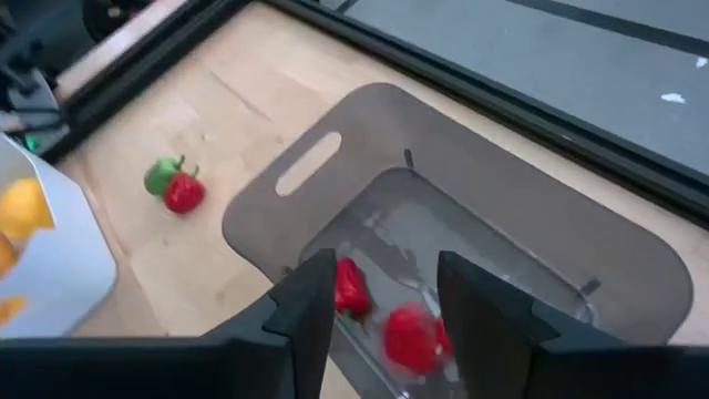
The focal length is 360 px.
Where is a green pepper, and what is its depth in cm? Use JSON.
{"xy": [166, 167], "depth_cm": 33.3}
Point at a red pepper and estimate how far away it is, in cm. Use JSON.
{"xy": [352, 303], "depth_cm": 22.7}
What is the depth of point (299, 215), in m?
0.25
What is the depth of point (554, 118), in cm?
24.8
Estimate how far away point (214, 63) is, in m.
0.43
